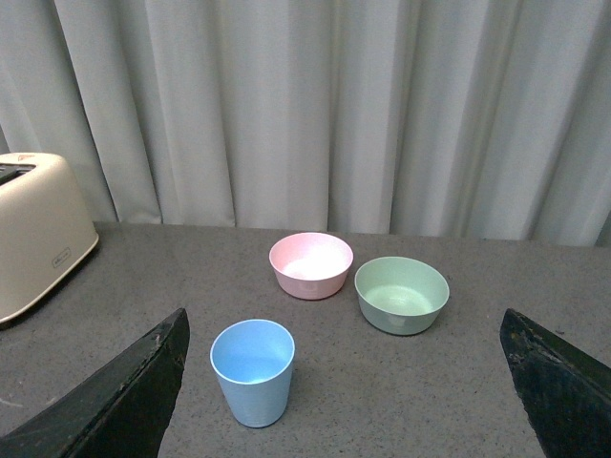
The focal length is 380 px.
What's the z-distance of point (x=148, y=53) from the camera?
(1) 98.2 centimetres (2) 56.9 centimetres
(2)
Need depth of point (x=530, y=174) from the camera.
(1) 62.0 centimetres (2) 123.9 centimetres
(1)
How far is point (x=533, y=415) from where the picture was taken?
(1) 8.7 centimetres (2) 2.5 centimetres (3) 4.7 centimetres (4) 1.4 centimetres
(1)
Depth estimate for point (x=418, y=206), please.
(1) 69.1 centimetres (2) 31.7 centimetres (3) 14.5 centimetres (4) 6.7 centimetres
(1)
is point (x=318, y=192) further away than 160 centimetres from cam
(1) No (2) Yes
(1)
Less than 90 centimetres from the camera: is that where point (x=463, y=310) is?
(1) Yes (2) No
(1)
